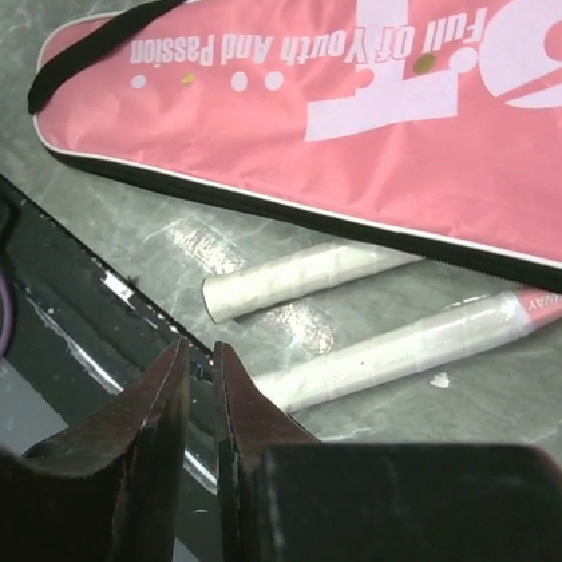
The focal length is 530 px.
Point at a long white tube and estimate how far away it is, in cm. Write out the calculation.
Location: (478, 325)
Endpoints: (413, 323), (428, 369)
Apparent size = √((428 − 413)² + (369 − 323)²) = 48 px
Real size ≈ 2.4 cm
Distance = focal length × real size / apparent size = 530 × 2.4 / 48 = 26.5 cm
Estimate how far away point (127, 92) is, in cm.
36.0
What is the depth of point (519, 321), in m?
0.25
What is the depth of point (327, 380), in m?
0.29
